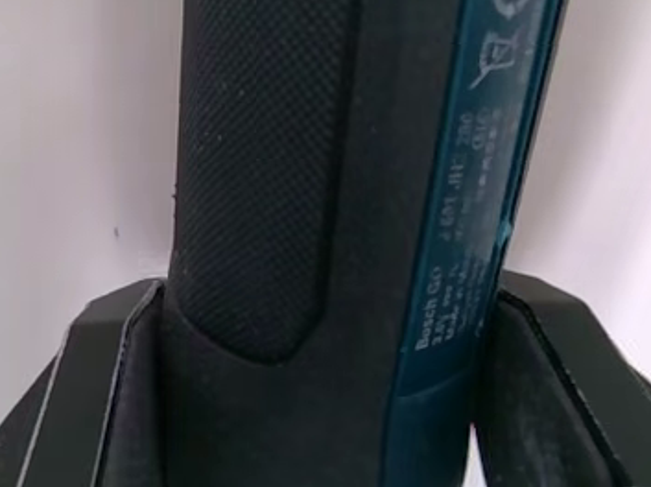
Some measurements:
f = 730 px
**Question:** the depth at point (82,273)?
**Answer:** 4.8 inches

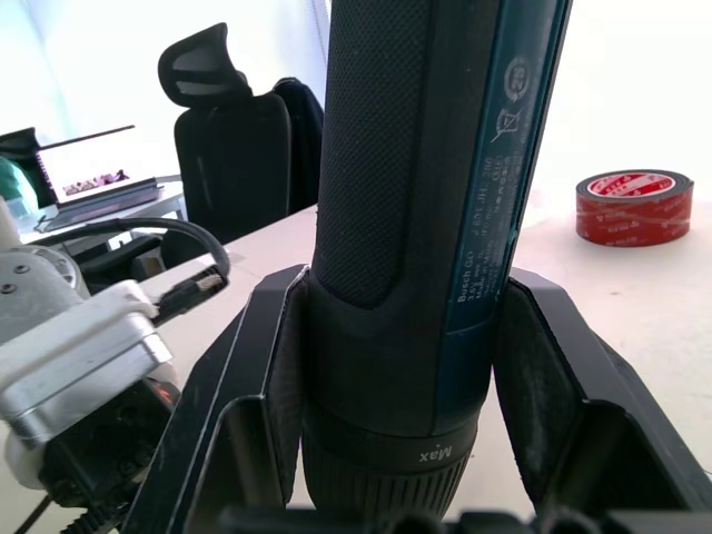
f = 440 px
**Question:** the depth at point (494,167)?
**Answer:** 2.4 inches

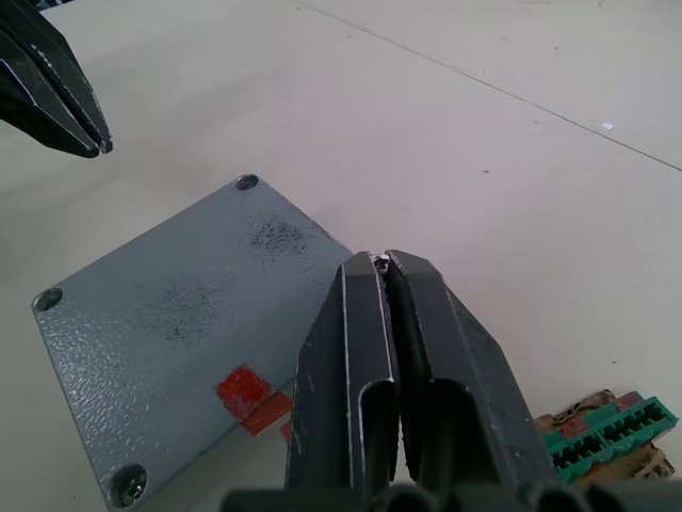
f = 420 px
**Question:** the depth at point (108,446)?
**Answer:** 3.5 inches

